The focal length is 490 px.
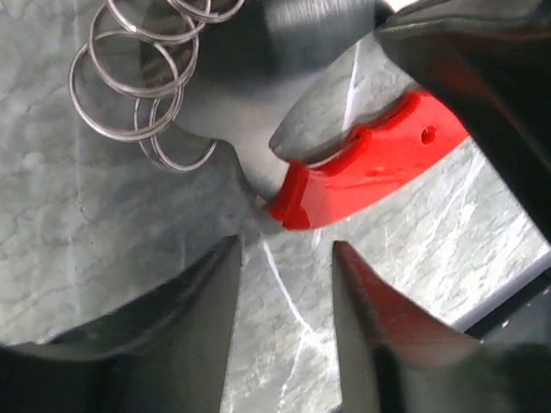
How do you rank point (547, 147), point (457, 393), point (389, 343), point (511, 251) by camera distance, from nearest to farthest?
1. point (457, 393)
2. point (389, 343)
3. point (547, 147)
4. point (511, 251)

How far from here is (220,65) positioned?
0.123 meters

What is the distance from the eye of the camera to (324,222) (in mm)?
157

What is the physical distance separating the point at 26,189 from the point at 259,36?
0.067 m

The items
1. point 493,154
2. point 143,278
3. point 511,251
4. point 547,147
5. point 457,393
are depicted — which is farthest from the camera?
point 511,251

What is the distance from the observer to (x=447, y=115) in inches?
6.41

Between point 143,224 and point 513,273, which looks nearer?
point 143,224

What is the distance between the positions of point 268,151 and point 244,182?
0.012 metres

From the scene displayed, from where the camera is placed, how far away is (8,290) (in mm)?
125

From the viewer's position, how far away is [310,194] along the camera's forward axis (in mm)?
148

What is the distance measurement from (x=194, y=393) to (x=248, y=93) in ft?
0.248

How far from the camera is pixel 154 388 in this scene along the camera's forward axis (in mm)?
72

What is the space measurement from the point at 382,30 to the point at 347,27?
0.012 m

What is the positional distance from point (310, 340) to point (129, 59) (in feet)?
0.434

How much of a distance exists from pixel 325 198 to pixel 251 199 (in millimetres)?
23

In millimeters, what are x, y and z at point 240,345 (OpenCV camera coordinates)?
(-12, 50, 178)

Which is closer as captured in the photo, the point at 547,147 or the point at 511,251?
the point at 547,147

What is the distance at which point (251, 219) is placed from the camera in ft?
0.501

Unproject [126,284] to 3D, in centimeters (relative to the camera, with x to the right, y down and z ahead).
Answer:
(-4.2, 2.2, 14.1)

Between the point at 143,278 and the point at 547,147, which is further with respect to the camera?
the point at 143,278

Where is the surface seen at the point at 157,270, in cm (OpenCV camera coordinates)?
(-3.4, 1.9, 14.4)

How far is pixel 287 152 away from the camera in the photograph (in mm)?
147

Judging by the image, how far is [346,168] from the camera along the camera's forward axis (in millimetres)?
151
